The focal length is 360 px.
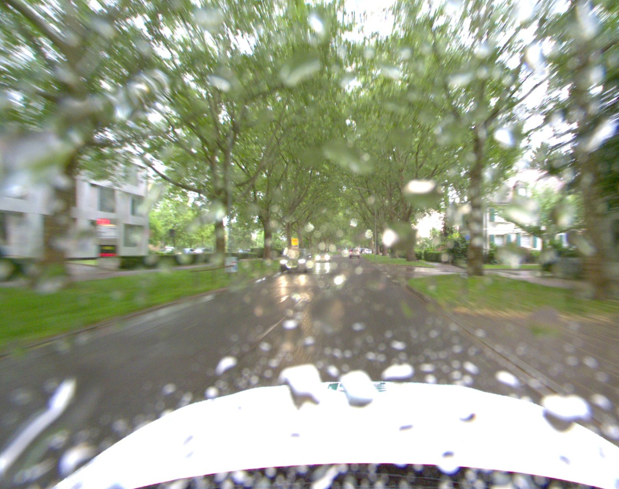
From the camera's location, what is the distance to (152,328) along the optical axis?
7358 millimetres

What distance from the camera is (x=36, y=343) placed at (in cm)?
661

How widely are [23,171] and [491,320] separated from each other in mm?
34359

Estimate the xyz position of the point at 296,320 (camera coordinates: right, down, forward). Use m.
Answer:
(-0.23, 1.61, 7.71)

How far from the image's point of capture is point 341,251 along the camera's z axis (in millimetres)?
73457

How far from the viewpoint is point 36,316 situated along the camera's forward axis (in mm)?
8060

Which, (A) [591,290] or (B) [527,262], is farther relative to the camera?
(B) [527,262]

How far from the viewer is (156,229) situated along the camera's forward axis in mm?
55357

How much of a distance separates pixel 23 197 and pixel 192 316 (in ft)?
92.6

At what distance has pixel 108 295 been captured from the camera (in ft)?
36.3

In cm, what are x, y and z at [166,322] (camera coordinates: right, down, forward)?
(-293, 162, 790)

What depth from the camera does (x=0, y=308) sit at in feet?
28.4

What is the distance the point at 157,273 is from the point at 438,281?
1442 centimetres

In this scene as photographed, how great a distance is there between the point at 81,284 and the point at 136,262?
13051mm

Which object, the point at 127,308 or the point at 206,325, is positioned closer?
the point at 206,325

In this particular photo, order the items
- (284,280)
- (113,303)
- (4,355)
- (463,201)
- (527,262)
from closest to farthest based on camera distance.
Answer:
1. (4,355)
2. (113,303)
3. (284,280)
4. (463,201)
5. (527,262)

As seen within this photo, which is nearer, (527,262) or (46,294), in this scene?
(46,294)

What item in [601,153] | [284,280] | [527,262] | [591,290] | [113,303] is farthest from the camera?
[527,262]

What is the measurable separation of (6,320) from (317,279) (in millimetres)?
11817

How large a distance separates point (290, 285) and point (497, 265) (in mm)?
23663

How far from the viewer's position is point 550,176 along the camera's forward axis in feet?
51.1

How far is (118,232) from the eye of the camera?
77.9ft

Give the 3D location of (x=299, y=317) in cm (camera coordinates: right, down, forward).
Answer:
(-17, 159, 792)
